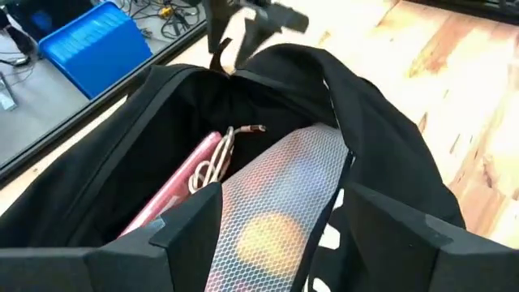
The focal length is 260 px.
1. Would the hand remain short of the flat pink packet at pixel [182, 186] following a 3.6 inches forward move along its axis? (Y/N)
Y
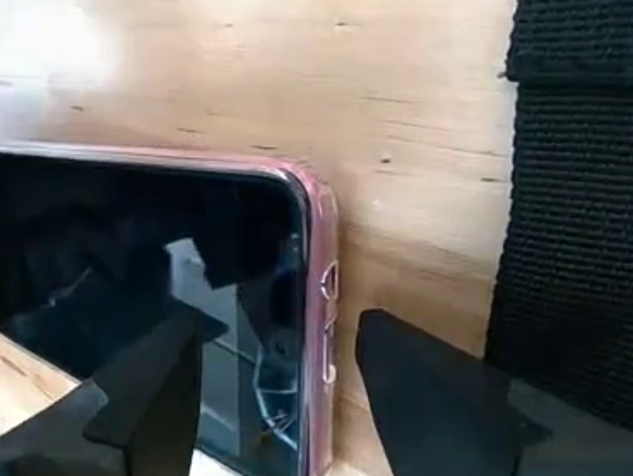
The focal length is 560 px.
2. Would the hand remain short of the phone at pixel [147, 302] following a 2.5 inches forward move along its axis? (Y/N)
N
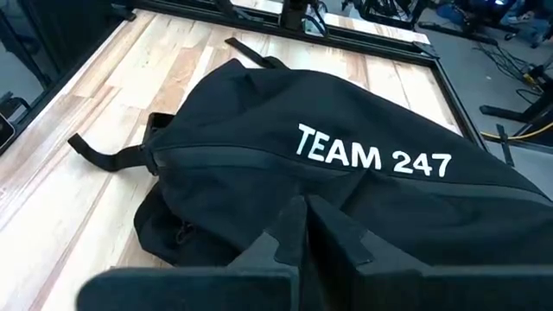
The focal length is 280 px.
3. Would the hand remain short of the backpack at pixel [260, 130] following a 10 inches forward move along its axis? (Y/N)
N
